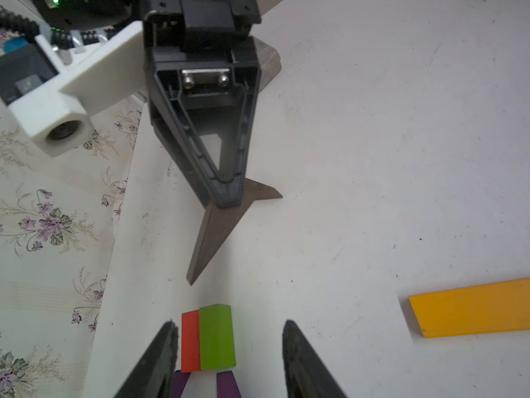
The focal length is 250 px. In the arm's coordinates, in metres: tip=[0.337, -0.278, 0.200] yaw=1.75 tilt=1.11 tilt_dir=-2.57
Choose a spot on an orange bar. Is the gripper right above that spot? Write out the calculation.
Orange bar: pixel (487, 308)
Where the gripper would land: (357, 336)
Error right in the image ≈ 0.094 m
Error up in the image ≈ 0.014 m
Image right, in the arm's axes = (cos(yaw), sin(yaw)) = (cos(1.75), sin(1.75)) = (-0.178, 0.984)
Image up, in the arm's axes = (-sin(yaw), cos(yaw)) = (-0.984, -0.178)
Move = error right × image right + error up × image up = 0.094 × (-0.178, 0.984) + 0.014 × (-0.984, -0.178) = (-0.031, 0.090) m
Goal = tip + move = (0.337, -0.278) + (-0.031, 0.090) = (0.306, -0.188) m
Length of the move = √((-0.031)² + 0.090²) = 0.095 m
Lined up (within 0.02 m)? 0.095 ≥ 0.02, so no
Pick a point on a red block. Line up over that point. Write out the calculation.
Red block: pixel (191, 317)
Where the gripper would land: (357, 336)
Error right in the image ≈ -0.177 m
Error up in the image ≈ 0.020 m
Image right, in the arm's axes = (cos(yaw), sin(yaw)) = (cos(1.75), sin(1.75)) = (-0.178, 0.984)
Image up, in the arm's axes = (-sin(yaw), cos(yaw)) = (-0.984, -0.178)
Move = error right × image right + error up × image up = -0.177 × (-0.178, 0.984) + 0.020 × (-0.984, -0.178) = (0.012, -0.178) m
Goal = tip + move = (0.337, -0.278) + (0.012, -0.178) = (0.349, -0.456) m
Length of the move = √(0.012² + (-0.178)²) = 0.178 m
Lined up already (within 0.02 m)? 0.178 ≥ 0.02, so no
